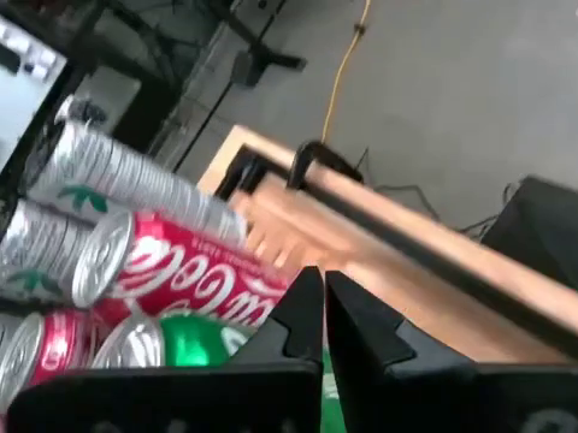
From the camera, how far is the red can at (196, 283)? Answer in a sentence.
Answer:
The red can at (196, 283) appears at a camera distance of 20.7cm.
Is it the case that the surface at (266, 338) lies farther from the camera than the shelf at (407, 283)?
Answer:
No.
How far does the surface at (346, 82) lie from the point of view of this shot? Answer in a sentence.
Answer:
Looking through the camera, the surface at (346, 82) is about 197.7cm away.
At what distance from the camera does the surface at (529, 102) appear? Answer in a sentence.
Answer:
The estimated depth of the surface at (529, 102) from the camera is 126.1cm.
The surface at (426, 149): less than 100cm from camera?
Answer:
No.
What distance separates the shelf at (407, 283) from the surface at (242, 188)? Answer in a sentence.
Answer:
As the crow flies, the shelf at (407, 283) to the surface at (242, 188) is 33.4cm.
